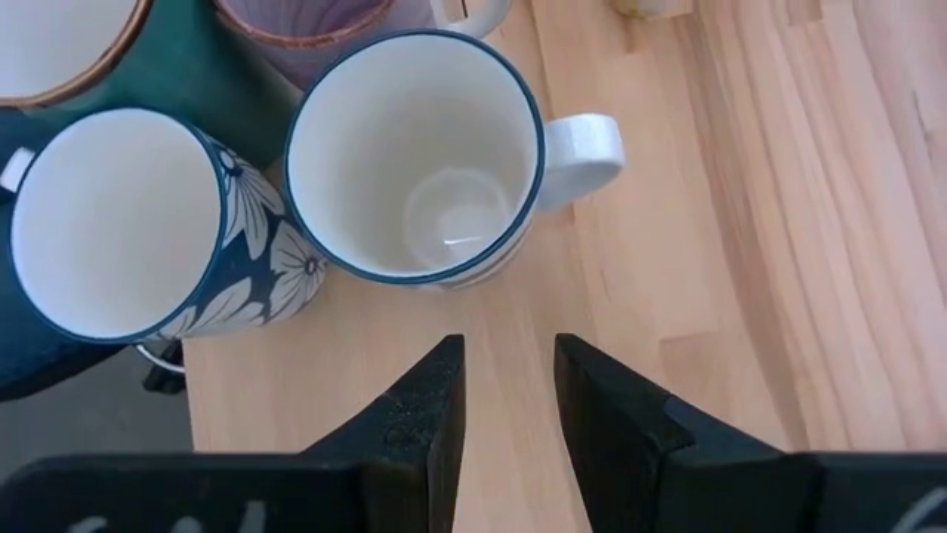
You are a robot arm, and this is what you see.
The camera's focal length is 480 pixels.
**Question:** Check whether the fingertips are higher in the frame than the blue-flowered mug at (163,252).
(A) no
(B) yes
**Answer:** A

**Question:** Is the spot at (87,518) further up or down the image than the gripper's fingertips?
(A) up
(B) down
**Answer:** B

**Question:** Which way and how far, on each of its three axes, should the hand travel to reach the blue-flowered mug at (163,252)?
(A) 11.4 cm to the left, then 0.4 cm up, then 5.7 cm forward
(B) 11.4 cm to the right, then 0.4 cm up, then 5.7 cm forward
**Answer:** A

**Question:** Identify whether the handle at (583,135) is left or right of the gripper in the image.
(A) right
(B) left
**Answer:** A

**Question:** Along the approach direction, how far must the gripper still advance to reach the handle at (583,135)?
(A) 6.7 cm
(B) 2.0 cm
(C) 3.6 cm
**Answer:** A

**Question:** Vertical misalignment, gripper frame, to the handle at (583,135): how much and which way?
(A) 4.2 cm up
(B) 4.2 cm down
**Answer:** A

